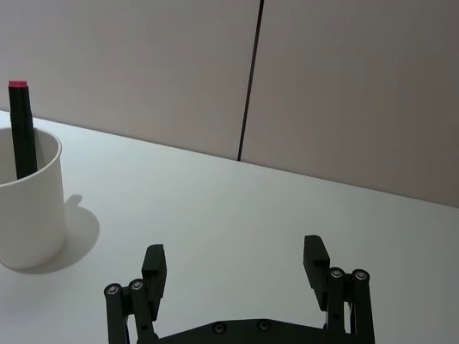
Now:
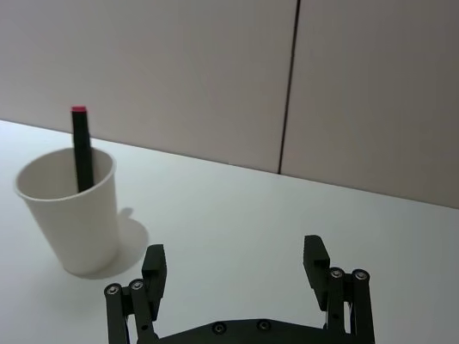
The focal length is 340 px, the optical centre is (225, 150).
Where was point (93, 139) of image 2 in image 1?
[34, 119]
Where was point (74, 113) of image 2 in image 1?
[11, 88]
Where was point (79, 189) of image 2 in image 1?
[19, 175]
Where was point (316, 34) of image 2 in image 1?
[282, 17]
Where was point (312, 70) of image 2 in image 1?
[276, 54]
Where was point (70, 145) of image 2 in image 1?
[8, 125]
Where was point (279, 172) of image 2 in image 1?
[239, 159]
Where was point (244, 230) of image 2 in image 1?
[202, 218]
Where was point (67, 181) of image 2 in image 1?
[5, 166]
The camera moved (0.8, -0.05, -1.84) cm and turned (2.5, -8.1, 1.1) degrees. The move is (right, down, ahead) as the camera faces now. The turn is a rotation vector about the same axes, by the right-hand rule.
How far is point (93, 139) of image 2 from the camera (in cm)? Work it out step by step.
Same point in image 1: (34, 119)
Lens distortion: small
With the camera's turn undone = (34, 119) rotated by (-2.5, 8.1, -1.1) degrees = (93, 138)
Disparity in y = 138 - 139 = -1 px, too small to triangulate
Depth by eye ≈ 58.9 cm
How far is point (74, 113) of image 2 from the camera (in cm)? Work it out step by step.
Same point in image 1: (11, 88)
Lens distortion: small
With the camera's turn undone = (11, 88) rotated by (-2.5, 8.1, -1.1) degrees = (73, 111)
Disparity in y = 111 - 113 = -2 px, too small to triangulate
Depth by eye ≈ 33.1 cm
